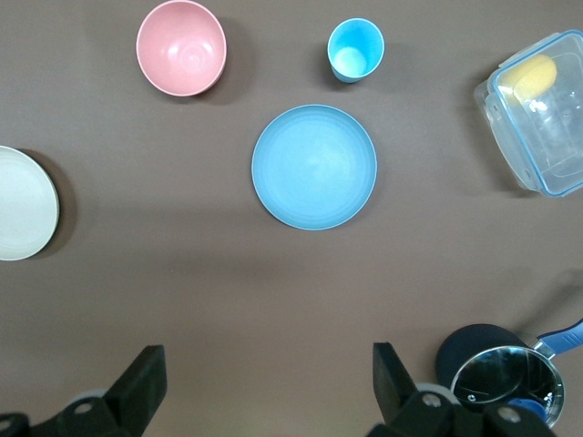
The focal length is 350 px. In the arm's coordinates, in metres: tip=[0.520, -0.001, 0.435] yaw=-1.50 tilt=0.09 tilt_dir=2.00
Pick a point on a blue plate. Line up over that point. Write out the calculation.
Blue plate: pixel (313, 167)
Spot straight below the gripper: (306, 217)
Gap right in the image ≈ 0.012 m
Gap up in the image ≈ 0.083 m
Image right, in the arm's axes = (cos(yaw), sin(yaw)) = (cos(-1.50), sin(-1.50)) = (0.071, -0.997)
Image up, in the arm's axes = (-sin(yaw), cos(yaw)) = (0.997, 0.071)
Move = gap right * image right + gap up * image up = 0.012 * (0.071, -0.997) + 0.083 * (0.997, 0.071) = (0.084, -0.006) m
Target = tip + move = (0.520, -0.001) + (0.084, -0.006) = (0.604, -0.007) m
Distance to move = sqrt(0.084^2 + (-0.006)^2) = 0.084 m
Lined up before moving (within 0.02 m)? 0.084 >= 0.02, so no
